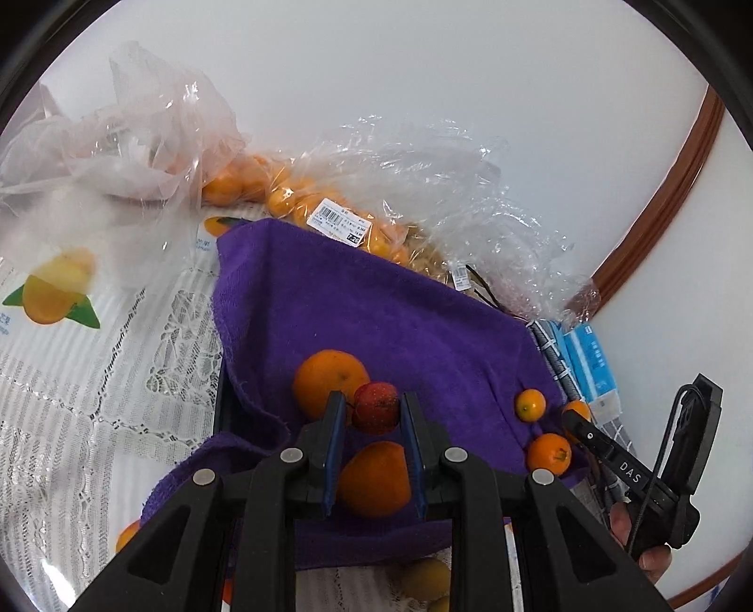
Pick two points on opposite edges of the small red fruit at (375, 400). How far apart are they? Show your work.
Actual size ≈ 2.3 cm
Edge pixels: (374, 434), (377, 382)
Apparent size = sqrt((377 - 374)^2 + (434 - 382)^2) = 52 px
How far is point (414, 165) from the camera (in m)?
0.322
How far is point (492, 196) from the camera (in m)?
0.366
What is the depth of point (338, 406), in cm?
10.5
